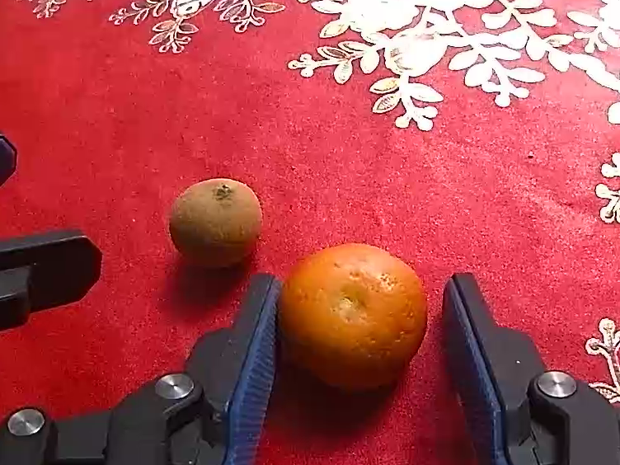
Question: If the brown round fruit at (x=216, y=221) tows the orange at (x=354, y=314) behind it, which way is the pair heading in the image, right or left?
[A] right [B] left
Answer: B

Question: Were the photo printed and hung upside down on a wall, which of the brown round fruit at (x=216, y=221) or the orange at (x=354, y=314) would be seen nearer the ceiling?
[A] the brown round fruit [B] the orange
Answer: B

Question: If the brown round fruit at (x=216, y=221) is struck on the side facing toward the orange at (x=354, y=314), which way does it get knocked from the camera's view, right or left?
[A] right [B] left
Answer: B

